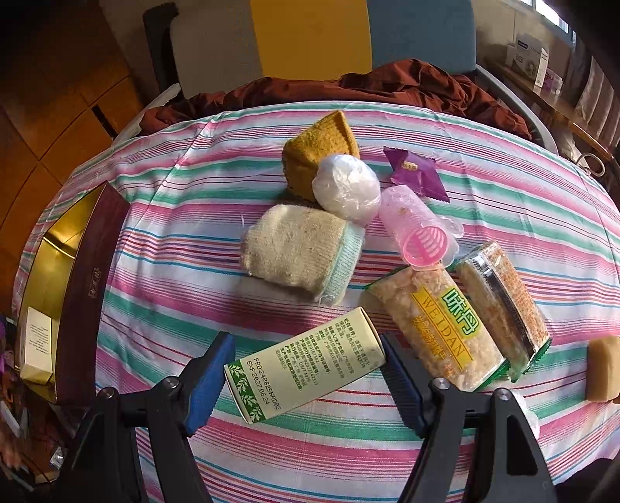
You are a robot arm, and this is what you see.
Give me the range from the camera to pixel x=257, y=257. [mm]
145 mm from the camera.

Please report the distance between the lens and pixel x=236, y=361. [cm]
I'd estimate 9.7 cm.

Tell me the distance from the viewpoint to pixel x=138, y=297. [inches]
7.4 in.

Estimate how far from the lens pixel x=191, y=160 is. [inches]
Pixel x=191, y=160 sits about 10.7 in away.

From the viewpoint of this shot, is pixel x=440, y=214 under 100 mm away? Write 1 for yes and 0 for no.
0

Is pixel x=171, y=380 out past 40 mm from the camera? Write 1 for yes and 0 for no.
1

